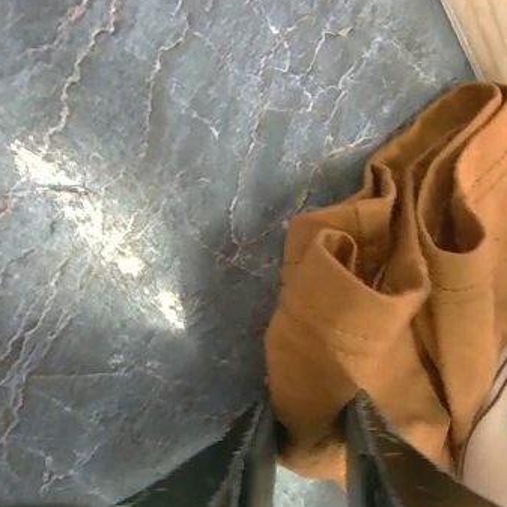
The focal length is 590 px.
Is the fabric near (415,276) right or left of the gripper's fingertips from this viewpoint?
Answer: Right.
Does forward motion of 46 mm put the gripper's fingertips on the far side of the point level with the fabric near (415,276)?
Answer: Yes.
